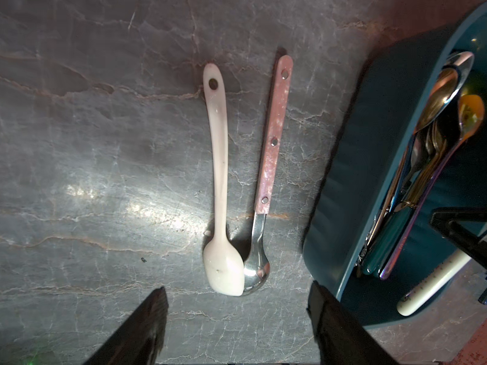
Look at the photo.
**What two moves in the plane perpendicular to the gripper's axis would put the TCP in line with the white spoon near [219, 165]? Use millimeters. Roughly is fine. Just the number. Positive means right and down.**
(-15, -28)

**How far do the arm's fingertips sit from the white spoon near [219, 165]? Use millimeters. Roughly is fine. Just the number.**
89

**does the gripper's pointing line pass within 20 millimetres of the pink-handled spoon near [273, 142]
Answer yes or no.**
No

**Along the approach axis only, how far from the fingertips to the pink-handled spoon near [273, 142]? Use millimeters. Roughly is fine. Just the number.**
94

